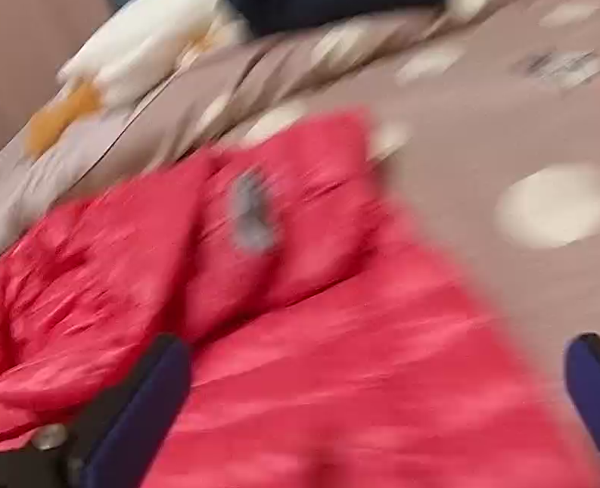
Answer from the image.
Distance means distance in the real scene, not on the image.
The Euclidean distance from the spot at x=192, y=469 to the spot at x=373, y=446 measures 76 millimeters.
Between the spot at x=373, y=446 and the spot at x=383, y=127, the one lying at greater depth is the spot at x=383, y=127.
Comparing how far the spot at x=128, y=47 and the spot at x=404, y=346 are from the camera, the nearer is the spot at x=404, y=346.
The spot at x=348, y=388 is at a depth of 176 millimeters.
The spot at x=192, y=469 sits 172 millimeters from the camera.
